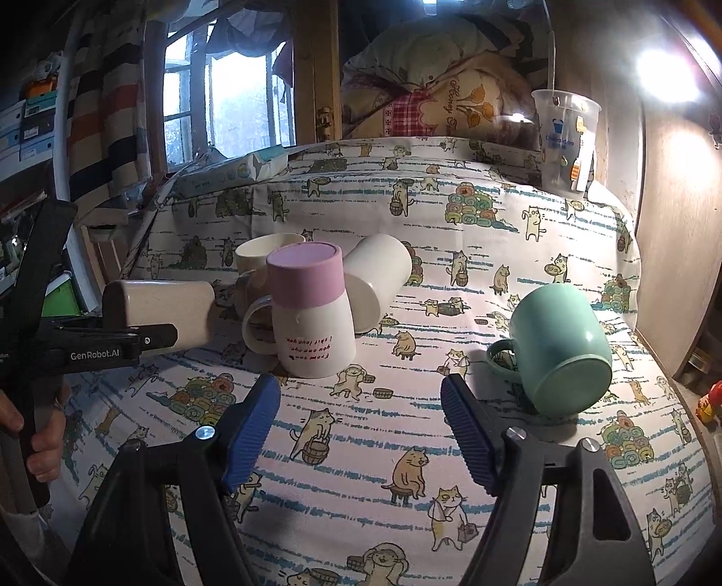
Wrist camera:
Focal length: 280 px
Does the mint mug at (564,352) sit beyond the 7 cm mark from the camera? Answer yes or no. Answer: yes
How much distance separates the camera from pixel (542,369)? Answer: 16.7 cm
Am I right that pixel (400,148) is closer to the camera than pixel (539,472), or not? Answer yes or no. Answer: no
